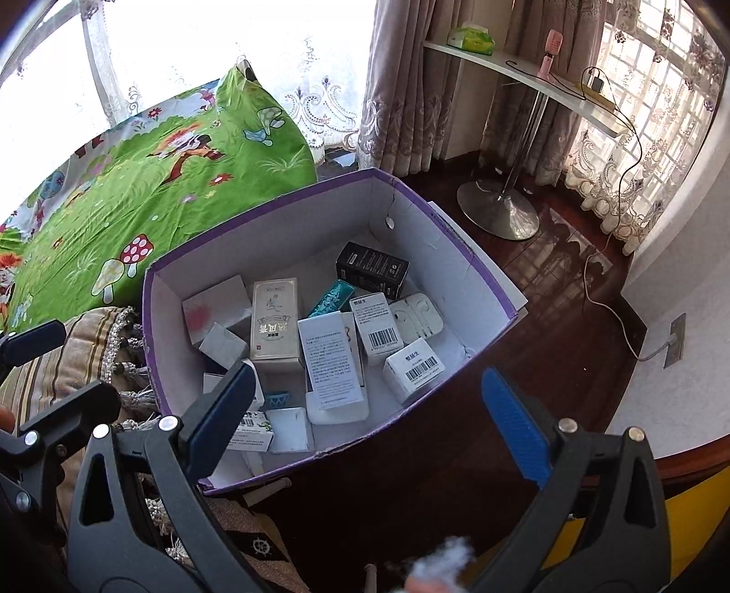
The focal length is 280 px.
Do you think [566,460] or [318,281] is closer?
[566,460]

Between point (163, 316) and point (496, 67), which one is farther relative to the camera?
point (496, 67)

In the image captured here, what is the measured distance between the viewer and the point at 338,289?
0.324 metres

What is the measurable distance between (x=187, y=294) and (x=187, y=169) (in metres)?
0.214

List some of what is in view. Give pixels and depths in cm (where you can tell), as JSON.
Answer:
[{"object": "cable", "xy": [605, 304]}, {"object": "metal stand", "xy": [500, 210], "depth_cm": 118.2}, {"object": "wall socket", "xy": [674, 340]}, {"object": "white side table", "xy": [529, 78], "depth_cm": 51.5}]

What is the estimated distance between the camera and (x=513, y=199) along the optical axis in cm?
121.3

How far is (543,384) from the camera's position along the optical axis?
0.792 metres

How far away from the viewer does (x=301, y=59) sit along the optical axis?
0.682m

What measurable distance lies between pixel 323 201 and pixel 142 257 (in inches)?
9.32

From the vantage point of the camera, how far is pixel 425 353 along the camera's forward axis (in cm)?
24.6

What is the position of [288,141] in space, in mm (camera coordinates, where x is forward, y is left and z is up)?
(357, 118, 205)

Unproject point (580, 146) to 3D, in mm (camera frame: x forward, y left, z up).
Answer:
(1002, -1073, 697)

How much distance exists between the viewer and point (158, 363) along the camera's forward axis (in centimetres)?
19.1

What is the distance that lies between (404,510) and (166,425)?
79.1 cm

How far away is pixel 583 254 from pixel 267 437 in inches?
61.66

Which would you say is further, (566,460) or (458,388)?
(458,388)

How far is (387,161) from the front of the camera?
1.070m

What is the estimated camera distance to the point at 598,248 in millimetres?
1143
